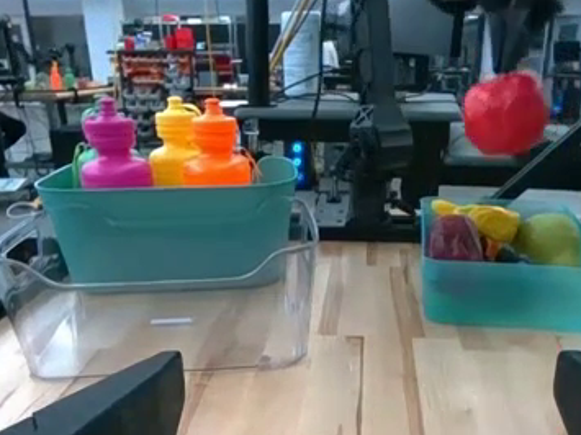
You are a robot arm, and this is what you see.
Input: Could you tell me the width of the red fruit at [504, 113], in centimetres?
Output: That'd be about 7.4 centimetres.
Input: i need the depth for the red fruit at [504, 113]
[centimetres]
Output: About 47.6 centimetres.
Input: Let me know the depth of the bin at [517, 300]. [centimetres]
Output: 49.5 centimetres from the camera.
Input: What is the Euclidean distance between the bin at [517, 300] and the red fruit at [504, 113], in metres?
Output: Best guess: 0.171 metres.
